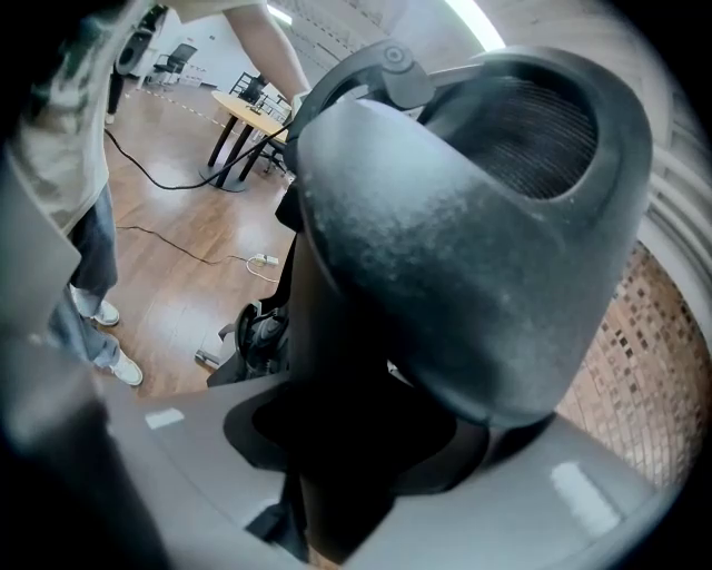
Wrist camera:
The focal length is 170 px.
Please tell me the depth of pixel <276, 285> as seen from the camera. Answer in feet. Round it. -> 4 feet
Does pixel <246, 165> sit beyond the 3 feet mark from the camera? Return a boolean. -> true
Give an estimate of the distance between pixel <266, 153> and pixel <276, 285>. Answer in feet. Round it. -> 8 feet
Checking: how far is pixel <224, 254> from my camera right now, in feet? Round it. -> 3 feet
